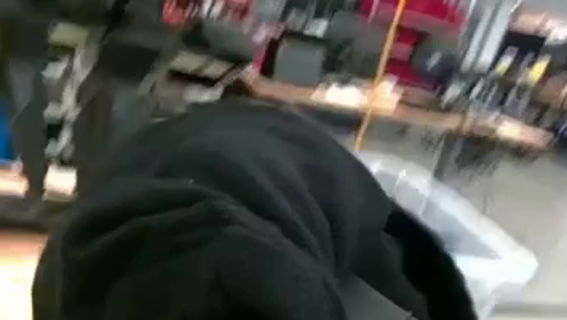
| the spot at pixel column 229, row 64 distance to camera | 26 cm |
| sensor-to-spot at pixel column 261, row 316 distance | 7 cm |
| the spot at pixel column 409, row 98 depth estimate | 288 cm |
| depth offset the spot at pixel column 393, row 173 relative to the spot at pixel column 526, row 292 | -221 cm |
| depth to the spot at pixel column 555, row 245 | 372 cm |
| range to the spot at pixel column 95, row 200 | 9 cm |
